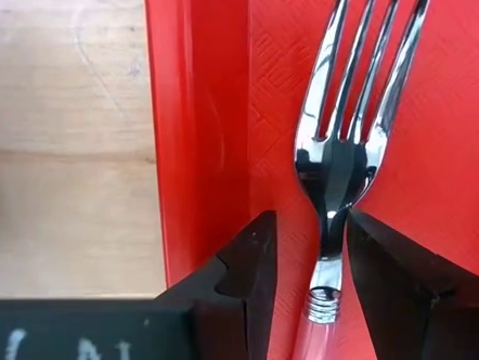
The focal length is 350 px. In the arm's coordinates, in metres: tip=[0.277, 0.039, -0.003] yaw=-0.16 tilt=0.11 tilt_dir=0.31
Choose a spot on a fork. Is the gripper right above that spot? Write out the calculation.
Fork: at (344, 169)
Going straight down, the gripper lands at: (306, 222)
Offset right in the picture ~ 0.010 m
Offset up in the picture ~ 0.020 m
Picture right, in the arm's axes = (cos(yaw), sin(yaw)) = (cos(-0.16), sin(-0.16)) = (0.987, -0.159)
Picture up, in the arm's axes = (-sin(yaw), cos(yaw)) = (0.159, 0.987)
Move = offset right * picture right + offset up * picture up = 0.010 * (0.987, -0.159) + 0.020 * (0.159, 0.987) = (0.013, 0.018) m
Target = tip + move = (0.277, 0.039) + (0.013, 0.018) = (0.290, 0.057) m
Distance to move = sqrt(0.013**2 + 0.018**2) = 0.022 m
Lined up (within 0.02 m)? 0.022 >= 0.02, so no
